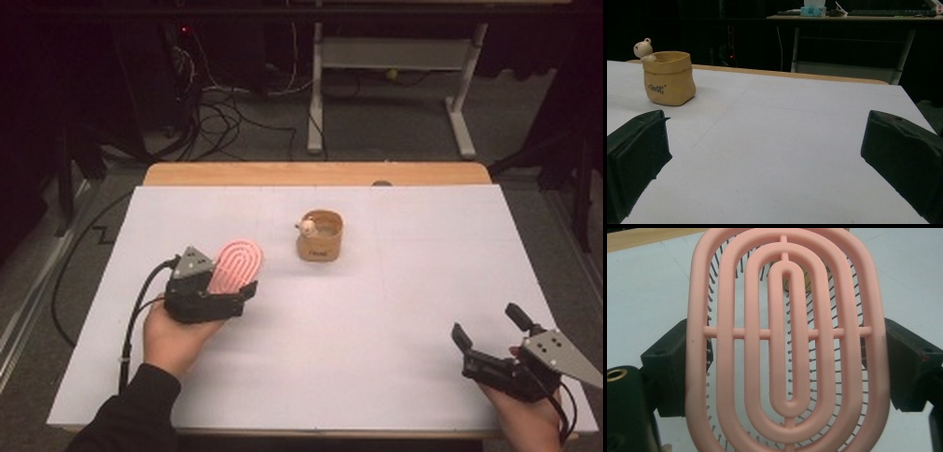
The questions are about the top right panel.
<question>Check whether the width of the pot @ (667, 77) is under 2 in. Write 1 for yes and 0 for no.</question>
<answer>0</answer>
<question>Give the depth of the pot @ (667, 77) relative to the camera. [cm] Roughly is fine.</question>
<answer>32 cm</answer>
